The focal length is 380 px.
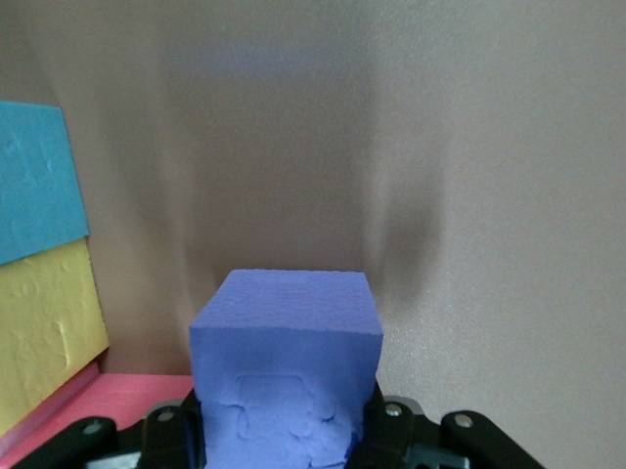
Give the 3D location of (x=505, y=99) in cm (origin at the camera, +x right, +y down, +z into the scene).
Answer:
(7.5, -5.4, 14.9)

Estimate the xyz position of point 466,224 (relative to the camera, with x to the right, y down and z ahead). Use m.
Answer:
(0.064, -0.005, 0.162)

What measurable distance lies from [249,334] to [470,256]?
4.08 inches

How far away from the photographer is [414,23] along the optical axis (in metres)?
0.146

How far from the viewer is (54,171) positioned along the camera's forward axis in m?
0.164

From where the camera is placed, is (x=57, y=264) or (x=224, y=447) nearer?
(x=224, y=447)

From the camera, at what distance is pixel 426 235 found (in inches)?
6.47

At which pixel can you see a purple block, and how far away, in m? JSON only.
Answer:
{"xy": [286, 375], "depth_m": 0.114}

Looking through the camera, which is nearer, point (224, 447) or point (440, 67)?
point (224, 447)

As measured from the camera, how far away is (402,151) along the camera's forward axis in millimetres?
158

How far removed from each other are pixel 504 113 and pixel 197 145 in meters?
0.129

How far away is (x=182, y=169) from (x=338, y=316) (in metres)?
0.099

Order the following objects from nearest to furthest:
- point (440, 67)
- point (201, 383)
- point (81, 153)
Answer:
point (201, 383), point (440, 67), point (81, 153)

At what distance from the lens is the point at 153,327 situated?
190 millimetres

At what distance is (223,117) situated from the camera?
16.2 cm

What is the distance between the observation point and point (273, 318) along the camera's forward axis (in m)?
0.118

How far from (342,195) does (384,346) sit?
0.074m

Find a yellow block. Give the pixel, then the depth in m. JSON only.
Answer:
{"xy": [44, 333], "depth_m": 0.156}

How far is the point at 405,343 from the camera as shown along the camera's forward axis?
17.7 cm
